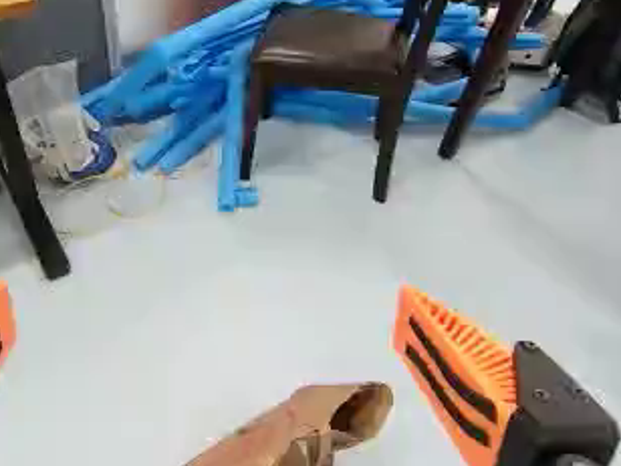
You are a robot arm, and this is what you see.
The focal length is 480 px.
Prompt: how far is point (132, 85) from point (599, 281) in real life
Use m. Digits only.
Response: 1.49

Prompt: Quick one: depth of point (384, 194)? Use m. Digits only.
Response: 1.58

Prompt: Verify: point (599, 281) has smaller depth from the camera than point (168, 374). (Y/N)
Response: N

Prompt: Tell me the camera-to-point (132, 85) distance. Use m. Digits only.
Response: 1.52

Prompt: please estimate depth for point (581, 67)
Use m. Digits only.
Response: 2.13

